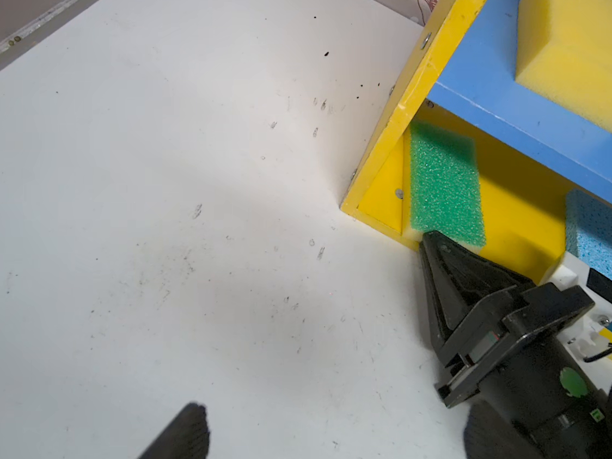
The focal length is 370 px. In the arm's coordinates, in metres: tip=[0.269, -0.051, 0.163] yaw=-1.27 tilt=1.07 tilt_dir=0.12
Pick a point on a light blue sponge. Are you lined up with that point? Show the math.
Light blue sponge: at (606, 251)
Spot straight below the gripper: (254, 440)
Offset right in the image ≈ 0.310 m
Offset up in the image ≈ 0.146 m
Image right, in the arm's axes = (cos(yaw), sin(yaw)) = (cos(-1.27), sin(-1.27)) = (0.296, -0.955)
Image up, in the arm's axes = (-sin(yaw), cos(yaw)) = (0.955, 0.296)
Move = offset right * image right + offset up * image up = 0.310 * (0.296, -0.955) + 0.146 * (0.955, 0.296) = (0.231, -0.253) m
New position = tip + move = (0.269, -0.051) + (0.231, -0.253) = (0.500, -0.304) m
Distance to move = sqrt(0.231^2 + (-0.253)^2) = 0.343 m
Lined up (within 0.02 m)? 0.343 >= 0.02, so no
